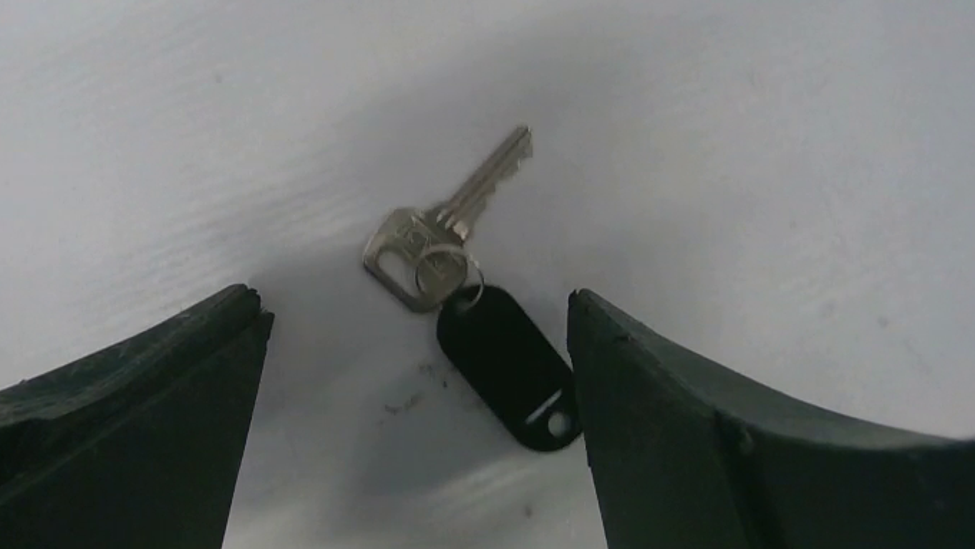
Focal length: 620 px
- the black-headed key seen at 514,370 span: 1.8in.
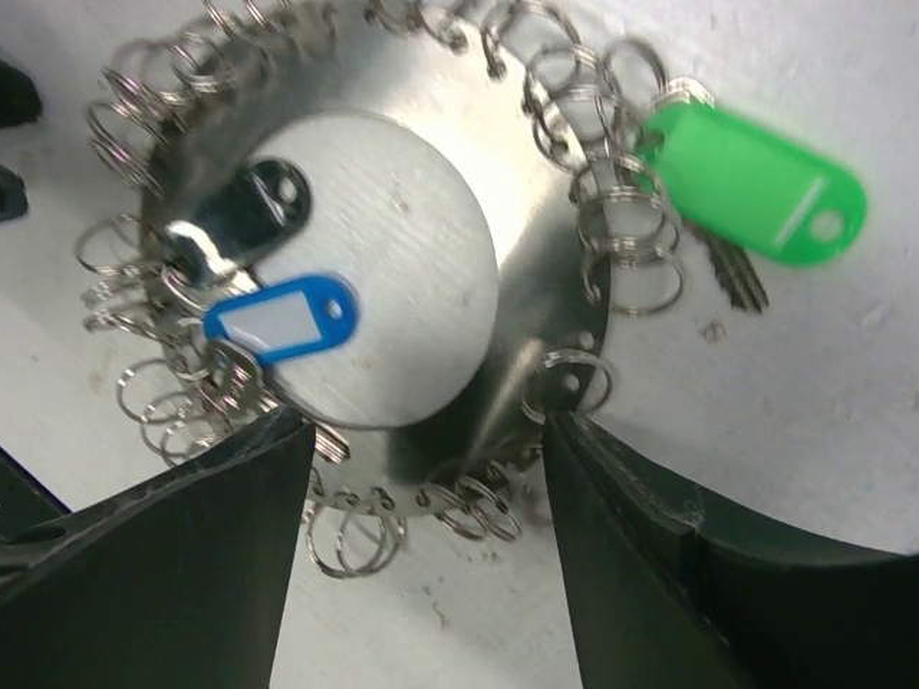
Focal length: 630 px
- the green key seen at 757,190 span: 1.9in.
